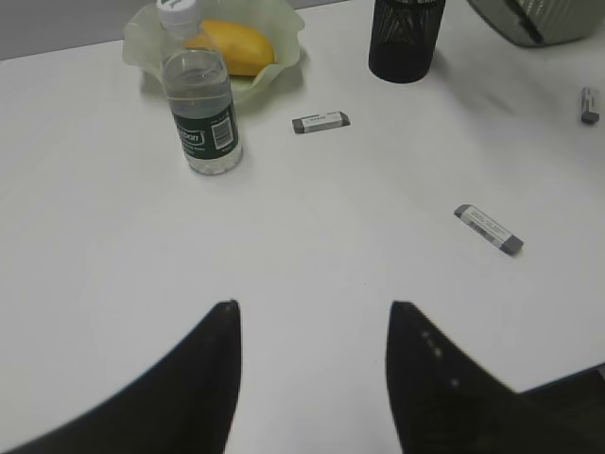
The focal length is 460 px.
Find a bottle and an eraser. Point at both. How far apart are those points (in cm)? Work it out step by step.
Bottle: at (200, 108), depth ≈ 41.6 cm
Eraser: at (489, 230), depth ≈ 42.6 cm
Difference across the image ≈ 28.3 cm
Depth difference = 42.6 - 41.6 = 1.0 cm
Total distance = √(difference across the image² + depth difference²) = √(28.3² + 1.0²) = 28.3 cm
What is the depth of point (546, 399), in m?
0.341
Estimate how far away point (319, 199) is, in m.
0.462
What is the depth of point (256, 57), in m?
0.550
